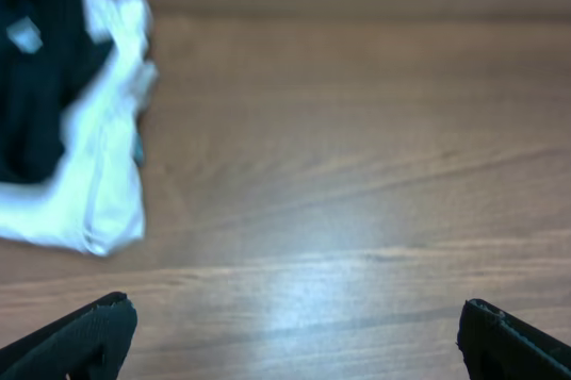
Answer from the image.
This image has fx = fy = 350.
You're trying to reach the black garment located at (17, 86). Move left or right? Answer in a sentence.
From the hand's current position, the black garment located at (17, 86) is to the left.
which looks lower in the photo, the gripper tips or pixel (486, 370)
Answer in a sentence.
Pixel (486, 370) is lower in the photo.
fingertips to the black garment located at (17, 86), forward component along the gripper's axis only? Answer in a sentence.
In the pointing direction, the distance still to close between the jaws and the black garment located at (17, 86) is 23.1 centimeters.
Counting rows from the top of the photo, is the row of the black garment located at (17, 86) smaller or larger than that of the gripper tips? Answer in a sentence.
The row number is smaller for the black garment located at (17, 86).
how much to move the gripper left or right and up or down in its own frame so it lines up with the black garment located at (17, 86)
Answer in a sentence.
The alignment correction needed for the black garment located at (17, 86) in the tool frame is 24.0 centimeters to the left and 2.2 centimeters up.
